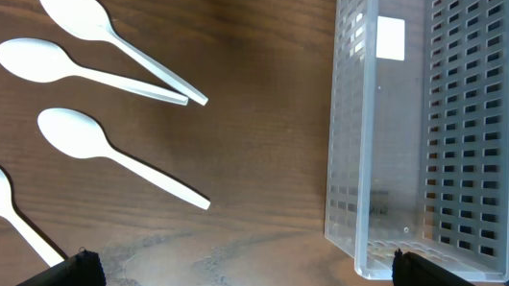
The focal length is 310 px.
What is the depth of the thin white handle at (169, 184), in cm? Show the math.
Physical span ≈ 10.0 cm
Opposite edges: (111, 152), (209, 206)
Span in the image = √((209 - 111)² + (206 - 152)²) = 112 px
Distance = focal length · physical span / span in the image = 310 · 10.0 / 112 = 27.7 cm
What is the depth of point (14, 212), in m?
0.263
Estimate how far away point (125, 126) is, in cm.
28.2
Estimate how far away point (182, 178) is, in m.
0.288
